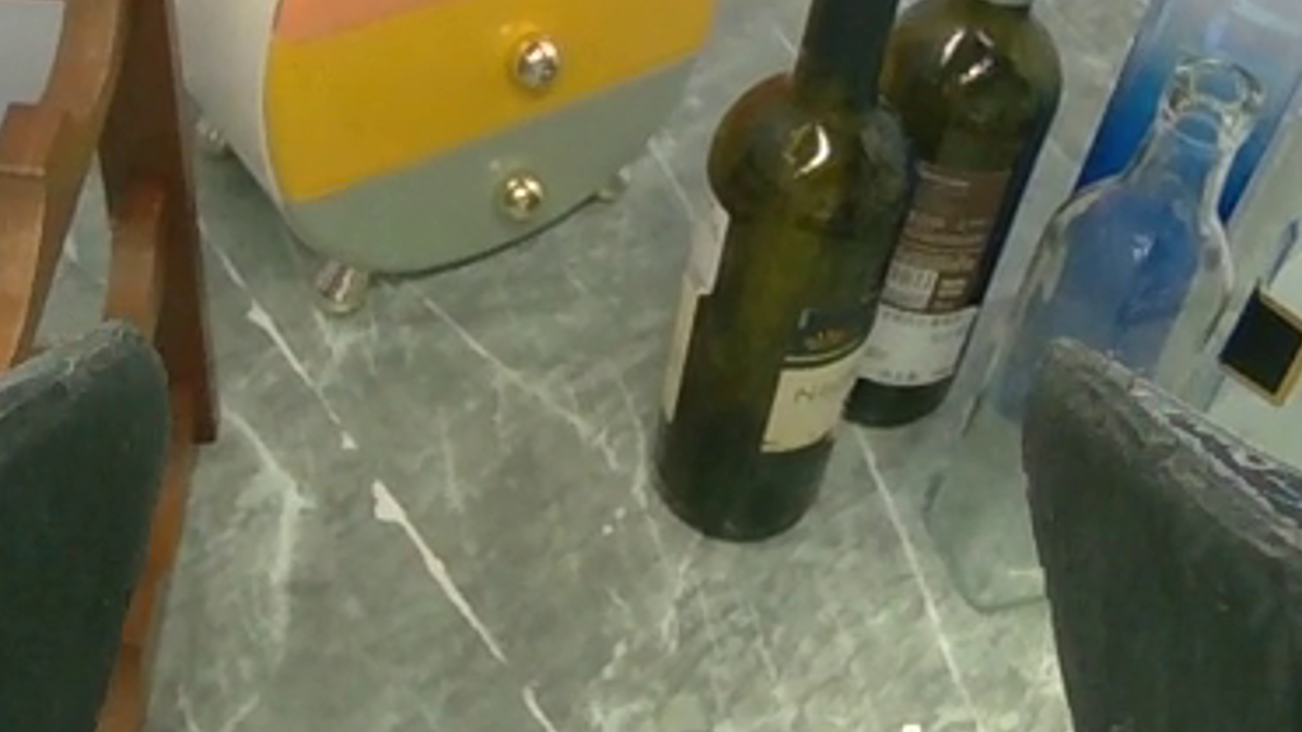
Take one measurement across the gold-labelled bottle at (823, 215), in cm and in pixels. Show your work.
Actual span ≈ 6.7 cm
Opposite edges: (708, 193), (897, 229)
Span in the image = √((897 - 708)² + (229 - 193)²) = 192 px
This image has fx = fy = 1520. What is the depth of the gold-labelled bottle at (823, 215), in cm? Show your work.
Depth = focal length · actual span / span in the image = 1520 · 6.7 / 192 = 53.0 cm
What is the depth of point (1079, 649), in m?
0.129
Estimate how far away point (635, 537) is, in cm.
63.1
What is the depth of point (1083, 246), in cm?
59.2
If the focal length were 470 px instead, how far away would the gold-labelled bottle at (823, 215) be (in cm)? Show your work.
Depth = focal length · actual span / span in the image = 470 · 6.7 / 192 = 16.4 cm
